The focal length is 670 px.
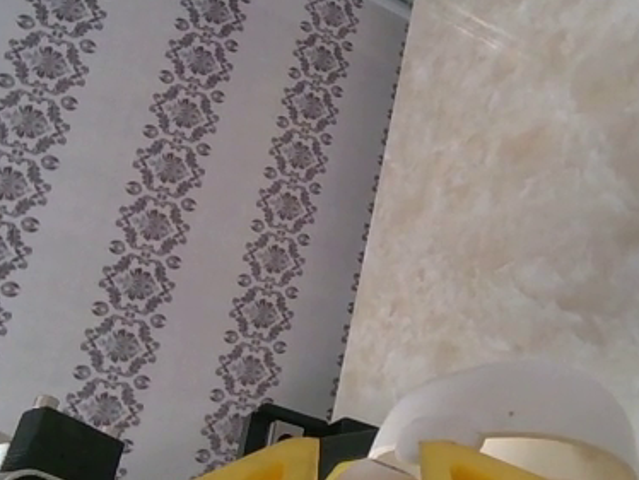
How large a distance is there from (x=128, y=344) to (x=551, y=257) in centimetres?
40.6

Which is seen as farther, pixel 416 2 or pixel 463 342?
pixel 416 2

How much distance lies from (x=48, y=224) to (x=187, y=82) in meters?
0.199

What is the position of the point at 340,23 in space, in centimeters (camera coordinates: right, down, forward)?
(2.6, -25.9, 79.4)

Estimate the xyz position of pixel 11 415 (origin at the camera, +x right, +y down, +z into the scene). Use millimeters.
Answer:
(-269, 154, 611)

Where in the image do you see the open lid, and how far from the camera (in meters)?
(513, 421), 0.088 meters

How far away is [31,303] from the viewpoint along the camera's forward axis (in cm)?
62.5

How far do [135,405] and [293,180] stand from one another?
0.283 metres

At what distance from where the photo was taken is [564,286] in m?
0.449

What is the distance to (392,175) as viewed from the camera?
69.9cm

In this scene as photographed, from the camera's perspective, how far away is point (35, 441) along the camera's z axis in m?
0.145

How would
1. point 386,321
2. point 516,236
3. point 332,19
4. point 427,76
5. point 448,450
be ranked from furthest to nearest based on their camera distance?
point 332,19, point 427,76, point 386,321, point 516,236, point 448,450

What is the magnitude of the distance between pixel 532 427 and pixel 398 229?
1.891 ft

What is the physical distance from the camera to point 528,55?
549mm

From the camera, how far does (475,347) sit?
1.684 feet

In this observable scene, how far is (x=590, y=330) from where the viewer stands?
419mm

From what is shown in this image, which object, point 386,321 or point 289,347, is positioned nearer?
point 386,321

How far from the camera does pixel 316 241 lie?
2.489 ft
